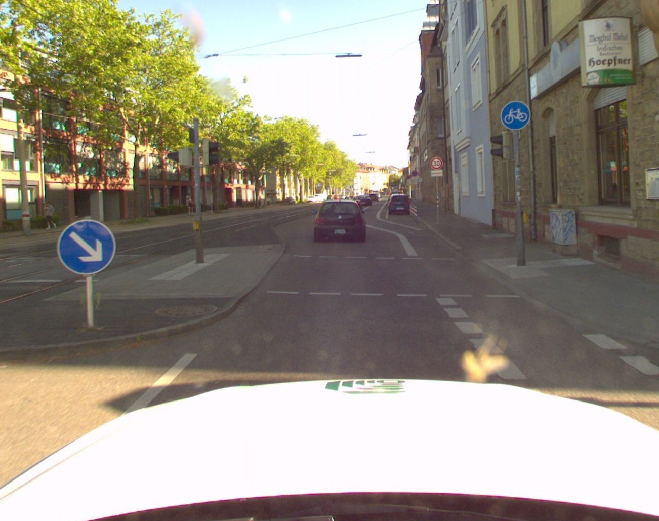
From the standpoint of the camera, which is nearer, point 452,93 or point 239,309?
point 239,309

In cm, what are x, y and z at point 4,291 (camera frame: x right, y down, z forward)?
(-552, 47, 892)

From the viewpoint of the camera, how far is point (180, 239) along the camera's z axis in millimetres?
18281

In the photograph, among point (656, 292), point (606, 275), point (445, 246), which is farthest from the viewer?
point (445, 246)

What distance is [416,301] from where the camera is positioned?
23.9 feet

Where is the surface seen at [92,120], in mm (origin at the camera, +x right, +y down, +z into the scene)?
(-16838, -9943, 35226)

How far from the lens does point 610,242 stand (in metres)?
9.41

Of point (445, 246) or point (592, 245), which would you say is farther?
point (445, 246)

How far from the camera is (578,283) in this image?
25.6ft

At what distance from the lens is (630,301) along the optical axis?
6540 mm

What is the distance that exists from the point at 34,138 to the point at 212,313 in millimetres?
34795

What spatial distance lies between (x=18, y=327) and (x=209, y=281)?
3.39 metres

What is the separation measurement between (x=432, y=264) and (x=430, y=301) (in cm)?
372

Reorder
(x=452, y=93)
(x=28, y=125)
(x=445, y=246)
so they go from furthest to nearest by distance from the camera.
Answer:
(x=28, y=125), (x=452, y=93), (x=445, y=246)

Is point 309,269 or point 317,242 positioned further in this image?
point 317,242

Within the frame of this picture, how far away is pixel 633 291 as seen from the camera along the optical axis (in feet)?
22.9

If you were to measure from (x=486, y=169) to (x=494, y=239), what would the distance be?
19.5 ft

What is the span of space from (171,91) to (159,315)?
108 ft

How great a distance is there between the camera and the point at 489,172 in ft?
63.4

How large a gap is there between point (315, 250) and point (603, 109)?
25.9 feet

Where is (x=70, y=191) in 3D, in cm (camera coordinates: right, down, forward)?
(-1965, -533, 3836)

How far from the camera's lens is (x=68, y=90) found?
24.6m

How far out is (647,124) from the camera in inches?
293
